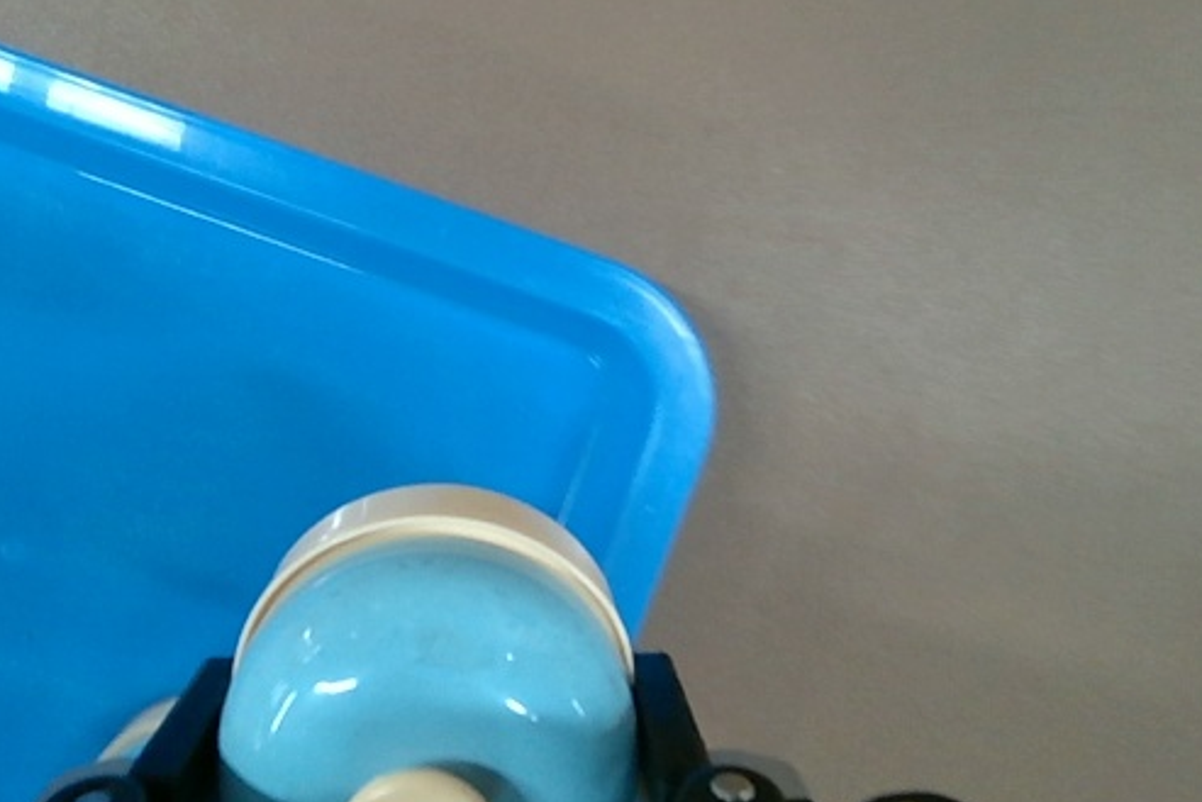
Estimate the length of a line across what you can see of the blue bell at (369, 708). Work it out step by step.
Real size ≈ 5.5 cm
Edges: (225, 708), (632, 708)
Size in pixels = 632 - 225 = 407 px
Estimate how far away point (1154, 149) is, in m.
0.241
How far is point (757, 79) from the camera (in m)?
0.245
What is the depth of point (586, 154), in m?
0.249
